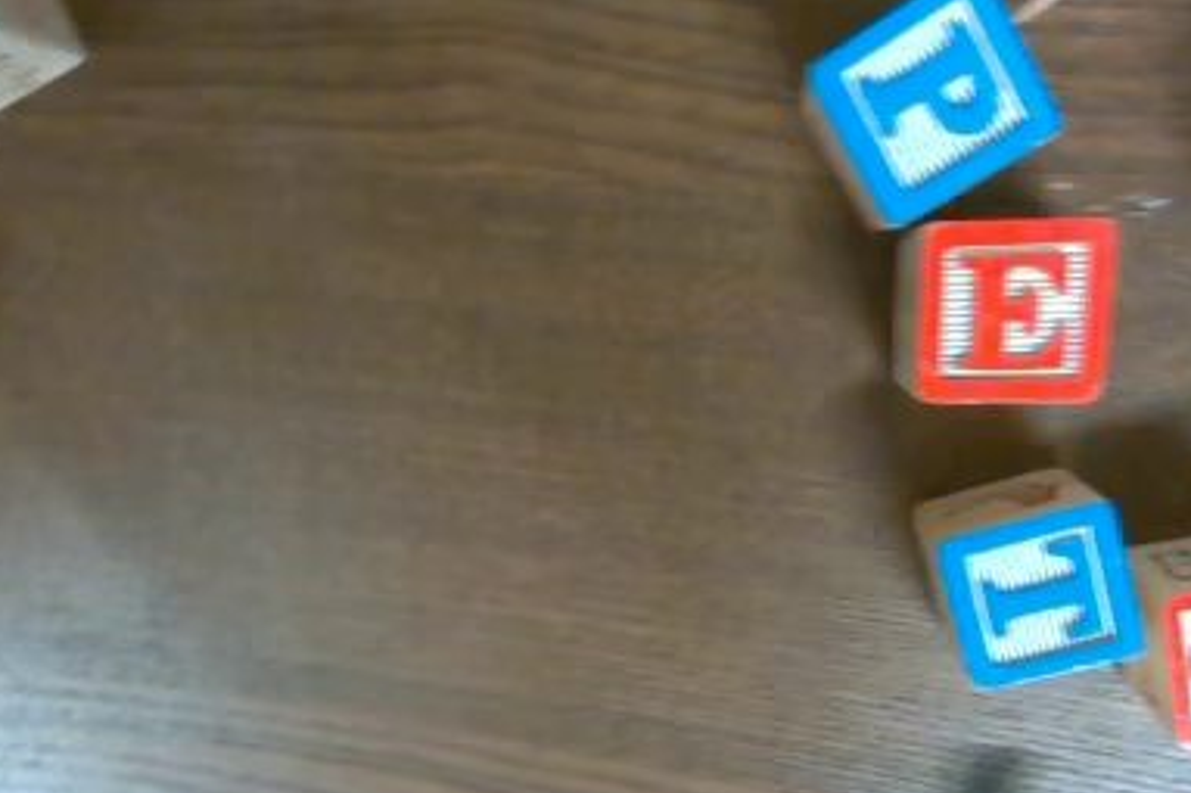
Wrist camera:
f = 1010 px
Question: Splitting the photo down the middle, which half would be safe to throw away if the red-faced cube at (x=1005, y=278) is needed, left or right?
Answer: left

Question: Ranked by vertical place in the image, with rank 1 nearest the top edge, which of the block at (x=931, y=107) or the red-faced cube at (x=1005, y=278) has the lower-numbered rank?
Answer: the block

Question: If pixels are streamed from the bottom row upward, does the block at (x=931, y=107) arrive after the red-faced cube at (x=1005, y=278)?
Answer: yes

